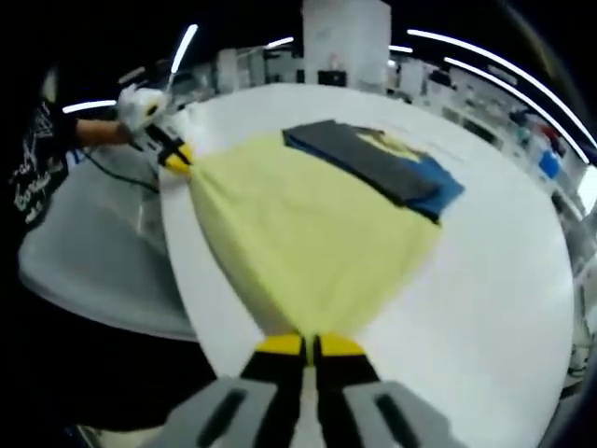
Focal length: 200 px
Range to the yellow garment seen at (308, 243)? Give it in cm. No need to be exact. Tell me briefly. Estimated at 17 centimetres.
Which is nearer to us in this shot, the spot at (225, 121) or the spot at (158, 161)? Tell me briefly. The spot at (158, 161), by the look of it.
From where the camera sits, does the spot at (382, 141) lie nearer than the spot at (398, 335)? No.
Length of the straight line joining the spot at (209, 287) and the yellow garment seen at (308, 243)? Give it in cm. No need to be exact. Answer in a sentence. I'd say 10 centimetres.
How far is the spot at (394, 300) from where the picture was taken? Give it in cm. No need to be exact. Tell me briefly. Depth: 14 centimetres.
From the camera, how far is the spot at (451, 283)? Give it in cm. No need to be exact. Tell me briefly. Depth: 15 centimetres.
